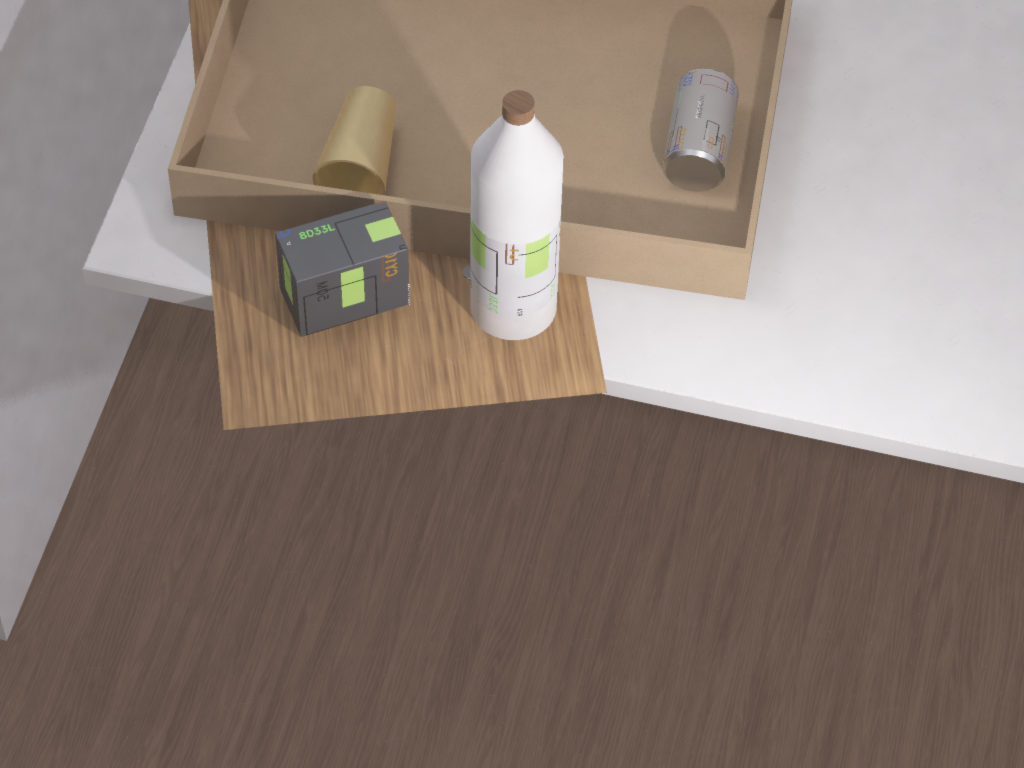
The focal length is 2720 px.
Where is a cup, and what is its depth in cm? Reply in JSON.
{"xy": [359, 143], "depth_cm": 279.5}
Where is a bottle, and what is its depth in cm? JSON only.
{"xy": [515, 222], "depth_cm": 259.3}
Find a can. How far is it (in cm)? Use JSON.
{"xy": [700, 130], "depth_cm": 282.2}
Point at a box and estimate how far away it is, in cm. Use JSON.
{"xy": [343, 268], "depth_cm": 268.1}
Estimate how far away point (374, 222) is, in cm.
271.5
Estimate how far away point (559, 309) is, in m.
2.77
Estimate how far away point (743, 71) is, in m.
2.96
